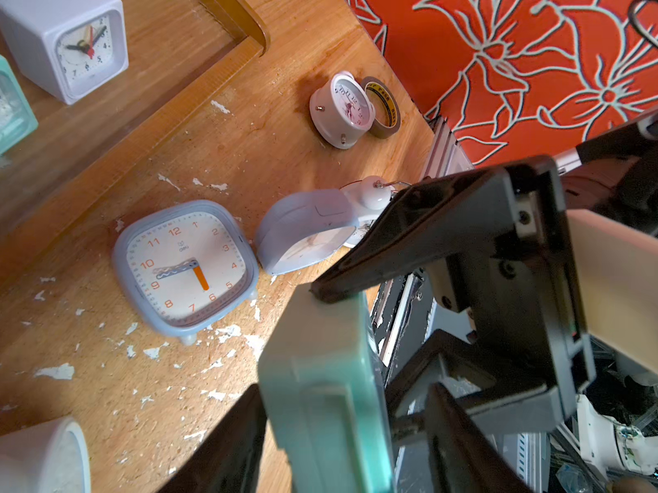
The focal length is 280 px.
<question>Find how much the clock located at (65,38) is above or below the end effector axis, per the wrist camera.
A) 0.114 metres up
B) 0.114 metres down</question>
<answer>A)</answer>
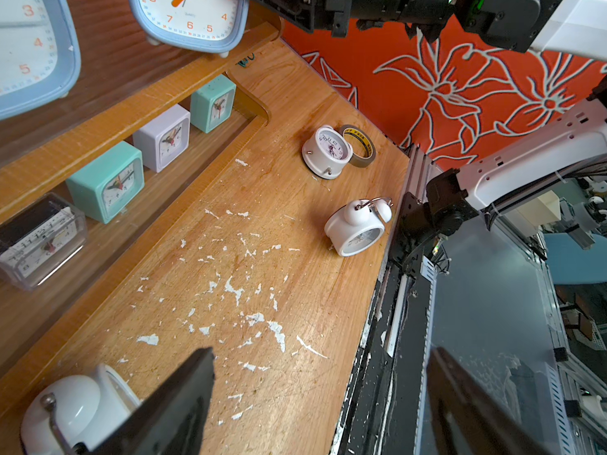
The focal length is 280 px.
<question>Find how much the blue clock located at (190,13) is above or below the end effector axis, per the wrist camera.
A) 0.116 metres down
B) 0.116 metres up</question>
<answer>B)</answer>
